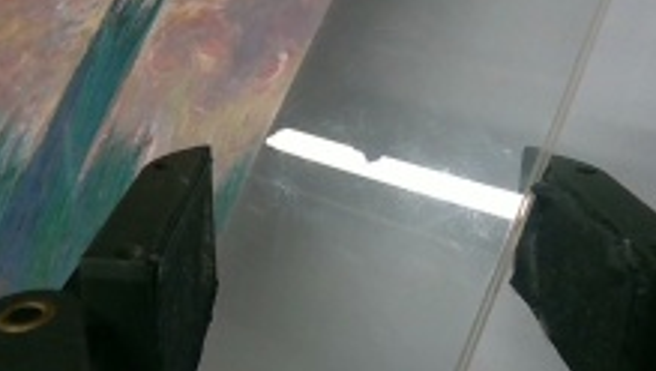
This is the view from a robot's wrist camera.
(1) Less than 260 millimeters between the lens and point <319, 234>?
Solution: Yes
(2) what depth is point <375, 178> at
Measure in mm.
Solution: 141 millimeters
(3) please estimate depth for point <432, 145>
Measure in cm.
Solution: 14 centimeters
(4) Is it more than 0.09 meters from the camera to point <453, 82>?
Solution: Yes
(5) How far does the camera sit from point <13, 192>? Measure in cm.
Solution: 14 centimeters
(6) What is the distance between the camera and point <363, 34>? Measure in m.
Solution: 0.16 meters
